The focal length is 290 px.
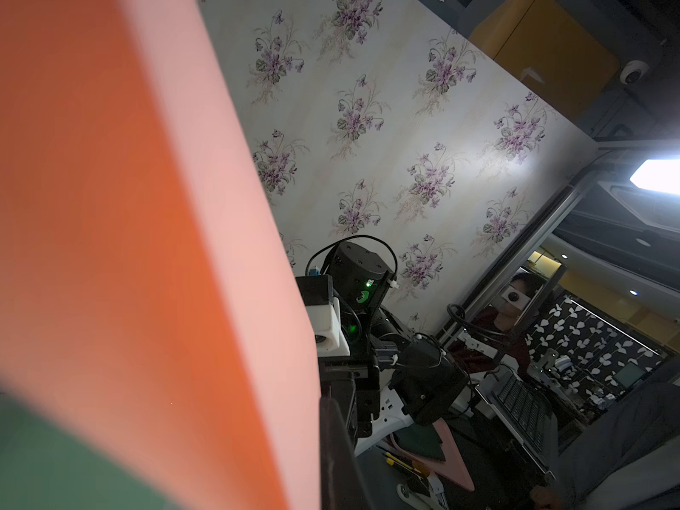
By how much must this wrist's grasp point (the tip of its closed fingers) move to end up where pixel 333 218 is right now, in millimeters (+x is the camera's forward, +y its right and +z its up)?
(644, -14, 139)

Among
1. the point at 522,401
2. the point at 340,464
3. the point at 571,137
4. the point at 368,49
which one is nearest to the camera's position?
the point at 340,464

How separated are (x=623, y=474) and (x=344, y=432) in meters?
1.209

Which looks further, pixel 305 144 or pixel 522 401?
pixel 522 401

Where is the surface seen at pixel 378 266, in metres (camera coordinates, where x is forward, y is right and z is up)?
(0.348, 0.045, -0.013)

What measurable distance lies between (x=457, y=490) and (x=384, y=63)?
3.986 feet

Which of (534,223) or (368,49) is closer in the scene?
(368,49)

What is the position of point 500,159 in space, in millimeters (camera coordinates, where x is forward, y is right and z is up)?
(697, 376, 211)

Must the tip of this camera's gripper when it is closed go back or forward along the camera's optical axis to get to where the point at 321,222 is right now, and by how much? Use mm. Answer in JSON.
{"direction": "forward", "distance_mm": 647}

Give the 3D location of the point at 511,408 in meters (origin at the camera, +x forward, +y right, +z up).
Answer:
(0.666, 0.378, -0.319)

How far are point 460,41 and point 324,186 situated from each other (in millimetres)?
410

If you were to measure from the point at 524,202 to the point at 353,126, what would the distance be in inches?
17.75

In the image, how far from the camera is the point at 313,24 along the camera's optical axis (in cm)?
61.2

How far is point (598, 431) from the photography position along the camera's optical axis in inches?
37.22

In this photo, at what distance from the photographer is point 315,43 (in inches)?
24.52

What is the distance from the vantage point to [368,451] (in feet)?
2.714

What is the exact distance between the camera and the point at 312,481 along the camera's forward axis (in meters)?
0.067

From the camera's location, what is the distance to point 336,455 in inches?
2.79

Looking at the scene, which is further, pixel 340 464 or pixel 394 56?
pixel 394 56

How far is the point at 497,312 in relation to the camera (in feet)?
2.577

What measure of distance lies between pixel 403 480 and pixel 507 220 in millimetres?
725

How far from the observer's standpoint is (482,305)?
2.541ft

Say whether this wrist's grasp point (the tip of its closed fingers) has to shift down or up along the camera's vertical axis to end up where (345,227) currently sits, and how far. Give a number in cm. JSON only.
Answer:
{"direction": "up", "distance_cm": 11.6}

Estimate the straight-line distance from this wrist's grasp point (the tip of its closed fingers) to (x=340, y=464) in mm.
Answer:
28

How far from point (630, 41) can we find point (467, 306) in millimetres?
2087

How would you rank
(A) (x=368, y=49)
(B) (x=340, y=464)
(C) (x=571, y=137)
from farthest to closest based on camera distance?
(C) (x=571, y=137), (A) (x=368, y=49), (B) (x=340, y=464)

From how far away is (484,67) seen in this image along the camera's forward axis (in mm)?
639
